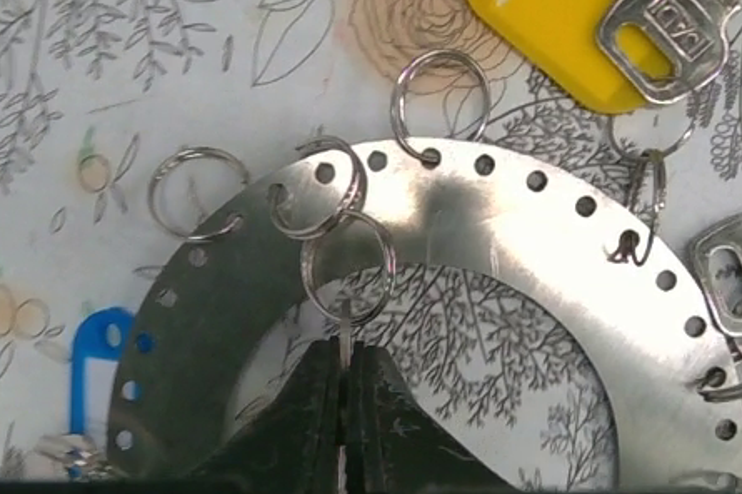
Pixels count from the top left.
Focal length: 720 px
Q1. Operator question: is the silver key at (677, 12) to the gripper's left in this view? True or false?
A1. False.

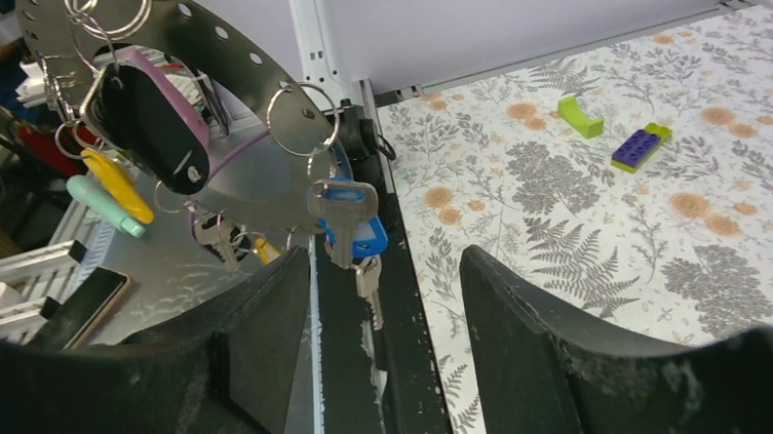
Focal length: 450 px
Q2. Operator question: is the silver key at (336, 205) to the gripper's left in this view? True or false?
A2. True.

